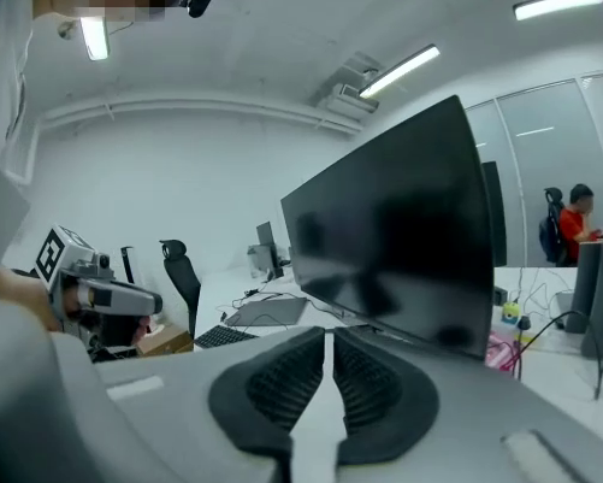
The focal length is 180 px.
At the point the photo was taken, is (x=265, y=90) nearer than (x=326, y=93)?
Yes

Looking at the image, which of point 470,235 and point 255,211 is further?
point 255,211

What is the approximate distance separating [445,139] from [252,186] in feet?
8.387

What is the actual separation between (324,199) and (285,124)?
3009 millimetres

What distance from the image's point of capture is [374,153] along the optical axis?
257 mm

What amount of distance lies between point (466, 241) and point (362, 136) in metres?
3.875

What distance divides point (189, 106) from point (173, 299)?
7.403 ft

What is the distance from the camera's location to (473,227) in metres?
0.151

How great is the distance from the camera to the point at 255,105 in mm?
2132

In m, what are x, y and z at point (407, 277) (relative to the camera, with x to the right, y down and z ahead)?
(0.168, 0.059, 0.256)

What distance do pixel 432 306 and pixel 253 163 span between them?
2.718 metres

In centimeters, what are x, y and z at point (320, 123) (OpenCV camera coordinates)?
(28.4, -201.9, 274.7)

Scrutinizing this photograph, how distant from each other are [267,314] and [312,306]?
195 mm

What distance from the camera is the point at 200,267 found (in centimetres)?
208.6

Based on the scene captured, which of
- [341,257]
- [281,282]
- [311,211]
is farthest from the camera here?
[281,282]

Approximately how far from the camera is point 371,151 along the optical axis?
0.858 ft

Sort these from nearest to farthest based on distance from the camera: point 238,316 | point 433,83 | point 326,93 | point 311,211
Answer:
1. point 311,211
2. point 238,316
3. point 433,83
4. point 326,93

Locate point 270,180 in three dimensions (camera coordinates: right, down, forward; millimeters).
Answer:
(-475, -903, 2606)

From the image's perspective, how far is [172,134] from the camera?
6.297ft

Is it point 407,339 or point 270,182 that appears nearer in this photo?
point 407,339

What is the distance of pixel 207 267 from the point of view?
2.132 m

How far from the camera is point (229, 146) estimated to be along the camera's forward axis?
230.5 cm

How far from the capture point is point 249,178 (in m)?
2.455
